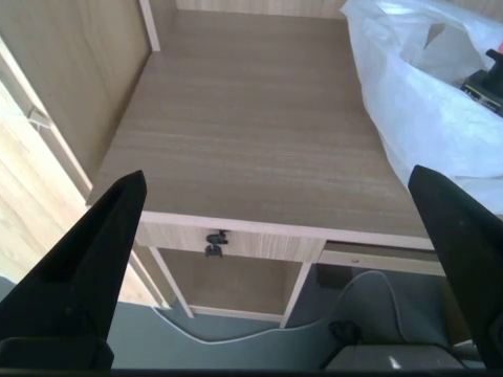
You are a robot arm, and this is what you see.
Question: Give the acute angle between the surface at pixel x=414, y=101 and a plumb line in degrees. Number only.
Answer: 11

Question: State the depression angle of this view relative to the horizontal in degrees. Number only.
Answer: 55

